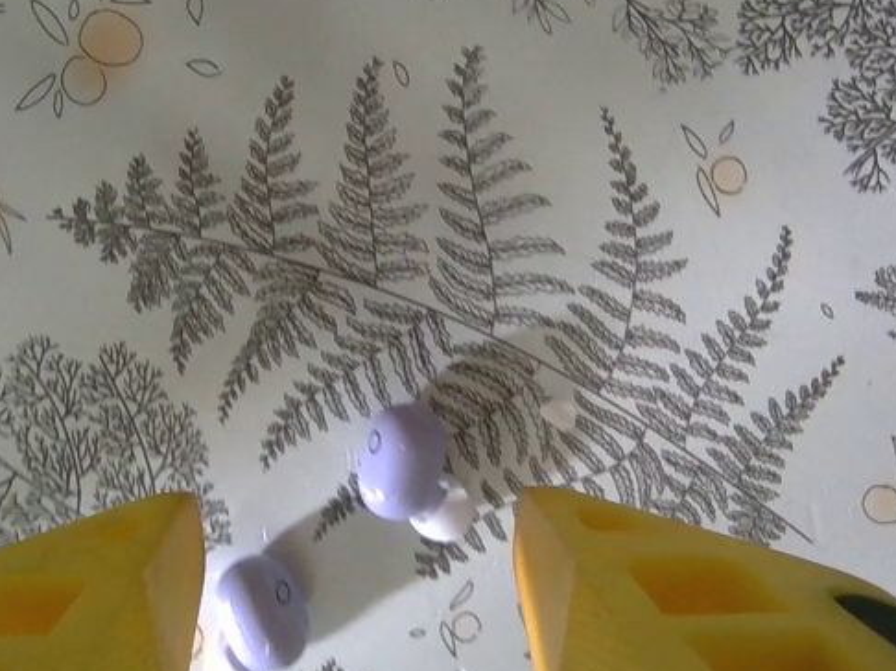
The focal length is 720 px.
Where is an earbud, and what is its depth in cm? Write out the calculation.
Position in the image: (406, 483)
Edges: (383, 411), (433, 540)
Apparent size = sqrt((433 - 383)**2 + (540 - 411)**2) = 138 px
Physical size ~ 2.6 cm
Distance from the camera = focal length * physical size / apparent size = 720 * 2.6 / 138 = 13.6 cm
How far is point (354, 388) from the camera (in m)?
0.144
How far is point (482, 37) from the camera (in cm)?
14.2
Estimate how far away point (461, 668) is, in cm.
14.5
